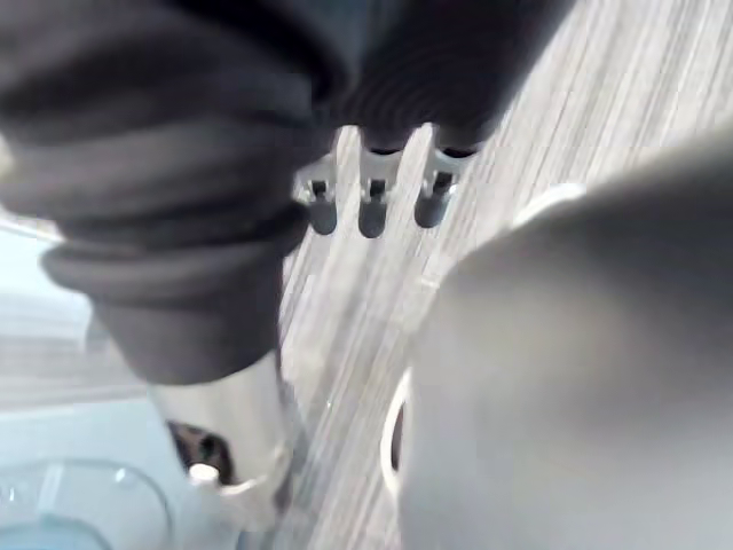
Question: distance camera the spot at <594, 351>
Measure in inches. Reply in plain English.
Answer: From the viewpoint of this photo, the spot at <594, 351> is 3.5 inches away.

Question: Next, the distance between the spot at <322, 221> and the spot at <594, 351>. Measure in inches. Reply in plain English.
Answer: The Euclidean distance from the spot at <322, 221> to the spot at <594, 351> measures 4.2 inches.

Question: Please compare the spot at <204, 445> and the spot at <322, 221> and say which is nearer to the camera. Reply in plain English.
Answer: From the camera's viewpoint, the closer of the spot at <204, 445> and the spot at <322, 221> is the spot at <204, 445>.

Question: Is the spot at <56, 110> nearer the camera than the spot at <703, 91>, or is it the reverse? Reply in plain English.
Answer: Looking at the spot at <56, 110> and the spot at <703, 91>, what sits nearer the lens is the spot at <56, 110>.

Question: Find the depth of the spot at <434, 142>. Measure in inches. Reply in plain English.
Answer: The camera sees the spot at <434, 142> at a depth of 4.4 inches.

